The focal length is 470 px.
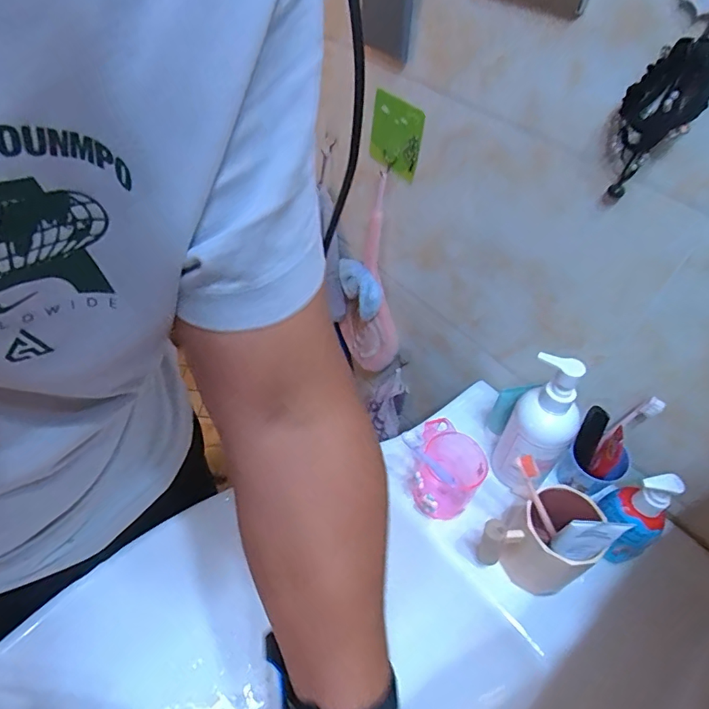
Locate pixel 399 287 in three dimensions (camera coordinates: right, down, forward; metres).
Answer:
(0.074, -0.111, 0.774)

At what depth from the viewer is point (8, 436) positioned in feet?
0.89

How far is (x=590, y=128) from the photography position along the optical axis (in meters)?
0.43

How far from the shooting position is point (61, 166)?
0.571 feet

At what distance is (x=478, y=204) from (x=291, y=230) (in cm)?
40.9

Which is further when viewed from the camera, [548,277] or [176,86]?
[548,277]

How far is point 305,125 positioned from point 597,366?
465 millimetres

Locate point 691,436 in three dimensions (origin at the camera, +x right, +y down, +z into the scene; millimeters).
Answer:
(354, 86, 492)

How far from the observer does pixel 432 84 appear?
1.820ft

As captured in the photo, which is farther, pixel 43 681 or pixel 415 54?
pixel 415 54

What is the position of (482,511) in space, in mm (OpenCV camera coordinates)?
(156, 191, 571)

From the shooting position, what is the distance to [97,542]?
1.552ft

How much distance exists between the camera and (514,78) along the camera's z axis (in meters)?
0.48

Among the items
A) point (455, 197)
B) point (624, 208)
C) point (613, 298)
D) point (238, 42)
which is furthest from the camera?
point (455, 197)

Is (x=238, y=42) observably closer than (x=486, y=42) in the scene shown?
Yes

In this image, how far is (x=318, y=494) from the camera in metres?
0.28

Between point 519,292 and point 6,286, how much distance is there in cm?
52.2

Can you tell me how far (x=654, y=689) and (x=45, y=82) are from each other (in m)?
0.74

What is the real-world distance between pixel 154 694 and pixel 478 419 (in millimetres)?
504

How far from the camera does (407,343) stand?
0.82 m

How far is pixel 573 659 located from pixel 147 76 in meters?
0.70

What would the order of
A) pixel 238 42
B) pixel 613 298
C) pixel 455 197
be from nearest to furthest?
1. pixel 238 42
2. pixel 613 298
3. pixel 455 197

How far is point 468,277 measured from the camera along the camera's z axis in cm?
64.7
